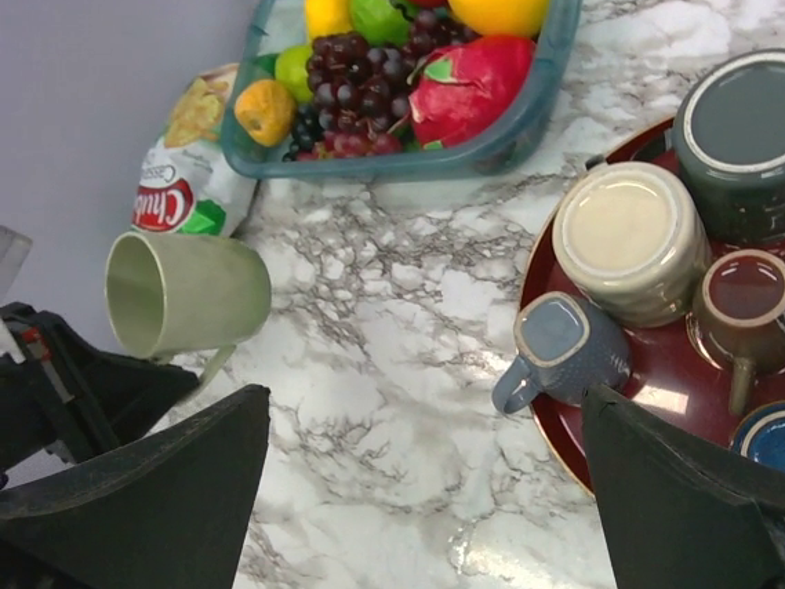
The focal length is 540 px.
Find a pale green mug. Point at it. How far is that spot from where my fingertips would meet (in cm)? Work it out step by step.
Where the fingertips would meet: at (423, 398), depth ≈ 14.9 cm
Pale green mug: at (182, 293), depth ≈ 35.2 cm
Ahead = object depth - fingertip depth = 35.2 - 14.9 = 20.3 cm
Right of the fingertips ≈ -16.5 cm
Down from the fingertips ≈ -4.2 cm
Total distance = √(ahead² + right² + down²) = √(20.3² + (-16.5)² + (-4.2)²) = 26.5 cm
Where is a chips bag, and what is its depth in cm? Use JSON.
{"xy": [191, 193], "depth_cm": 57.6}
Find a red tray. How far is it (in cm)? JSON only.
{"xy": [672, 382], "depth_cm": 36.6}
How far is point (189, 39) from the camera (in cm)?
70.9
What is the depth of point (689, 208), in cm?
30.2
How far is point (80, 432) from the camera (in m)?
0.317
